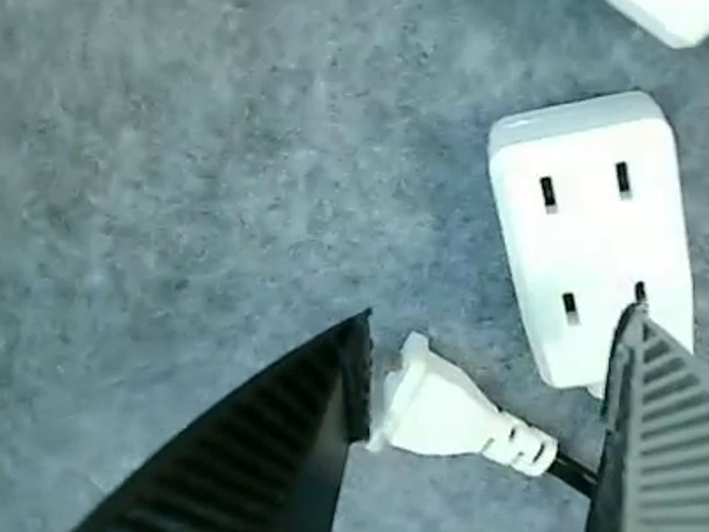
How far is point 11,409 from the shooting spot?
0.625ft

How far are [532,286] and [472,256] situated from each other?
0.015m

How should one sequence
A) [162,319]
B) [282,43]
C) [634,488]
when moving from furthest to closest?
1. [162,319]
2. [282,43]
3. [634,488]

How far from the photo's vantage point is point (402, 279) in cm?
16.0

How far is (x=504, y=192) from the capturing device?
0.138m

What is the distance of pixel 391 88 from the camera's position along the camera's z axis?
5.60 inches

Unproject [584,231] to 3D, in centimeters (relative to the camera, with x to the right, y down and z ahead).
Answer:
(4.1, -0.6, 13.8)

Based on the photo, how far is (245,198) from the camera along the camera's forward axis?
0.157 meters

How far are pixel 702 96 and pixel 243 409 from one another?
0.093 meters

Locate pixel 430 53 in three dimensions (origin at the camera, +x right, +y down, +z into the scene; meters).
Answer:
(0.013, -0.037, 0.138)

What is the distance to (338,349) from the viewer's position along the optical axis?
12.2 cm

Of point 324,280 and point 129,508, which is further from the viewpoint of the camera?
point 324,280

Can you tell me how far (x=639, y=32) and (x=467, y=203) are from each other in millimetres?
43

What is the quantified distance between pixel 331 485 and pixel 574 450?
7.5cm

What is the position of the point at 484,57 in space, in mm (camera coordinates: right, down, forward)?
(23, -37, 137)

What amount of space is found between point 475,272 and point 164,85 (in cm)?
6.9

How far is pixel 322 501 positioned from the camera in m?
0.112

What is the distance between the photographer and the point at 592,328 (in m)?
0.146

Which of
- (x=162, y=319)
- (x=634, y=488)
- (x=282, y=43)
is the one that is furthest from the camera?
(x=162, y=319)

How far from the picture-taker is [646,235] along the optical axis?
13.6 cm

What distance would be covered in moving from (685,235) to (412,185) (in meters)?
0.052

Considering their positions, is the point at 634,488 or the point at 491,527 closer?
the point at 634,488
